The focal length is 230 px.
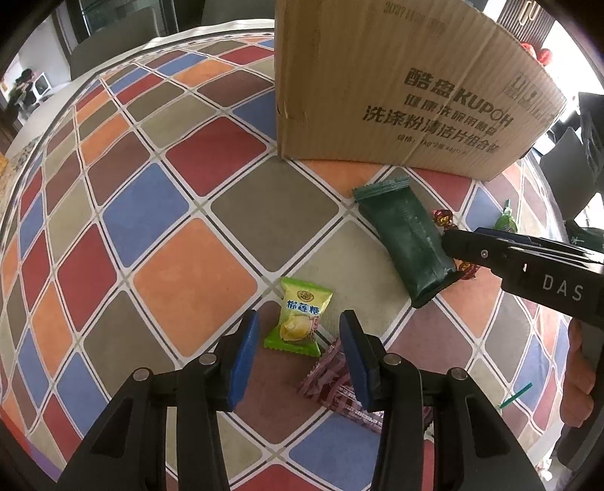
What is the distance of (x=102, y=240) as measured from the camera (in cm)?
13.5

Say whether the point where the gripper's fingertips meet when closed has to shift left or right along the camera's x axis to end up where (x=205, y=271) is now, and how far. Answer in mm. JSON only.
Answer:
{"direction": "left", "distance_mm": 58}

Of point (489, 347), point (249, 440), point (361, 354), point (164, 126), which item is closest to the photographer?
point (361, 354)

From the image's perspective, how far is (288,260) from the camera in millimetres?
142

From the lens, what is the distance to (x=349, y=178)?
16.5 centimetres

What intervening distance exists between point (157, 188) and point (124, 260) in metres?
0.061

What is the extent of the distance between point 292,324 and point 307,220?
0.226ft

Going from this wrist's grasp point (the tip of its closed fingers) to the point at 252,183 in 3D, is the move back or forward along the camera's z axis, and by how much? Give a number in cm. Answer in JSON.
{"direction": "forward", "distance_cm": 2.7}

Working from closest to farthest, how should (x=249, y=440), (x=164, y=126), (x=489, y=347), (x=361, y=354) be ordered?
(x=361, y=354)
(x=249, y=440)
(x=489, y=347)
(x=164, y=126)

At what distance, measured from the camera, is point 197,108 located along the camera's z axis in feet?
0.599

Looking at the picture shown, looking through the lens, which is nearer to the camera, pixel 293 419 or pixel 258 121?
pixel 293 419

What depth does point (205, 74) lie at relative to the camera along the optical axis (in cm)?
20.7

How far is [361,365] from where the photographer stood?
0.077 meters

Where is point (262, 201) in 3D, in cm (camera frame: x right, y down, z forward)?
(-2.5, -3.7, 15.3)

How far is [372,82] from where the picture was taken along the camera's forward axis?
0.308 feet

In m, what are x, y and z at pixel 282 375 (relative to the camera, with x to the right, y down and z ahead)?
(-0.009, 0.068, 0.120)

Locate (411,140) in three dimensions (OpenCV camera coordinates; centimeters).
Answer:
(8.1, -8.4, 13.8)

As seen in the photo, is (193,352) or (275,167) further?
(275,167)

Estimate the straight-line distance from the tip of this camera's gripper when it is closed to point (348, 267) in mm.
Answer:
44

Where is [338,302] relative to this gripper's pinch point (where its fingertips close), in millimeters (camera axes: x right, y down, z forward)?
(24, -8, 6)

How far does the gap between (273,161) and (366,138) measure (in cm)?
7.0

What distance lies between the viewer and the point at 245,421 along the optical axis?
109 mm

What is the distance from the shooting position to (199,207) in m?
0.148

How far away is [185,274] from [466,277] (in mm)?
196

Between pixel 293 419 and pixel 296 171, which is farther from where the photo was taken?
pixel 296 171

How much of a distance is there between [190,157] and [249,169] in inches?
2.12

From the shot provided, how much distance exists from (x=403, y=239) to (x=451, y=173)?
11.0 centimetres
